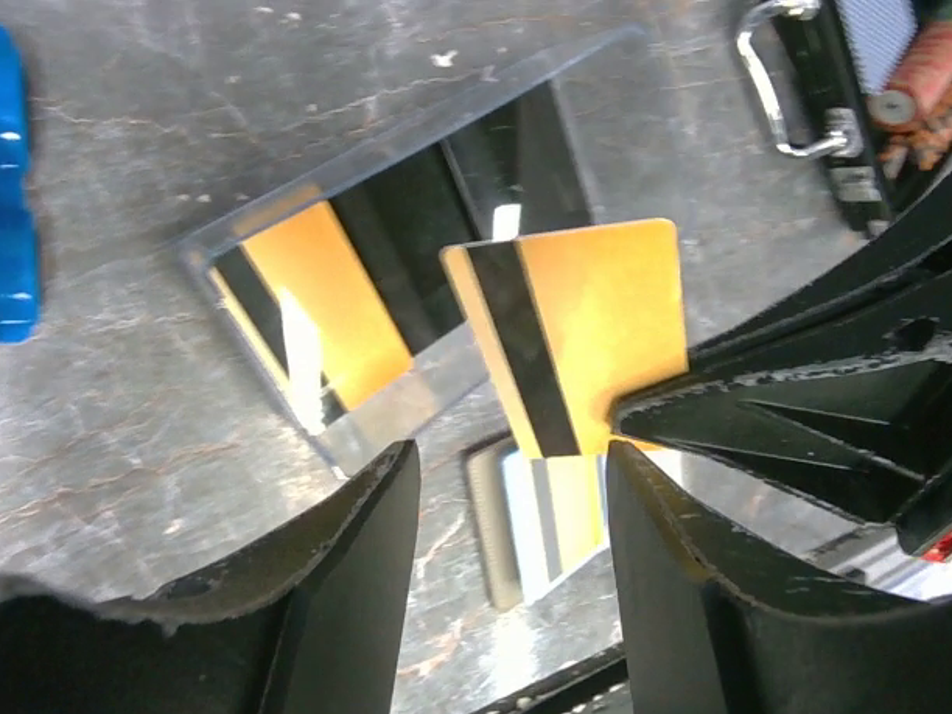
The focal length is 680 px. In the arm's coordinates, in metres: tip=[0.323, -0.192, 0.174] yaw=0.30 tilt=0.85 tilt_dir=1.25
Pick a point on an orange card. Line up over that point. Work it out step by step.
Orange card: at (598, 324)
Spot straight below the gripper: (308, 348)
Gap right in the image ≈ 0.032 m
Gap up in the image ≈ 0.025 m
Image right, in the arm's axes = (cos(yaw), sin(yaw)) = (cos(0.30), sin(0.30)) = (0.955, 0.296)
Image up, in the arm's axes = (-sin(yaw), cos(yaw)) = (-0.296, 0.955)
Move = gap right * image right + gap up * image up = 0.032 * (0.955, 0.296) + 0.025 * (-0.296, 0.955) = (0.023, 0.033) m
Target = tip + move = (0.323, -0.192) + (0.023, 0.033) = (0.346, -0.159) m
Length of the move = sqrt(0.023^2 + 0.033^2) = 0.040 m
Lined up before the move (within 0.02 m)? 0.040 >= 0.02, so no
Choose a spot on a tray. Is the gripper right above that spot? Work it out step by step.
Tray: at (380, 414)
Spot straight below the gripper: (308, 348)
Gap right in the image ≈ 0.036 m
Gap up in the image ≈ -0.037 m
Image right, in the arm's axes = (cos(yaw), sin(yaw)) = (cos(0.30), sin(0.30)) = (0.955, 0.296)
Image up, in the arm's axes = (-sin(yaw), cos(yaw)) = (-0.296, 0.955)
Move = gap right * image right + gap up * image up = 0.036 * (0.955, 0.296) + (-0.037) * (-0.296, 0.955) = (0.045, -0.025) m
Target = tip + move = (0.323, -0.192) + (0.045, -0.025) = (0.368, -0.217) m
Length of the move = sqrt(0.045^2 + (-0.025)^2) = 0.051 m
Lined up (within 0.02 m)? 0.051 >= 0.02, so no
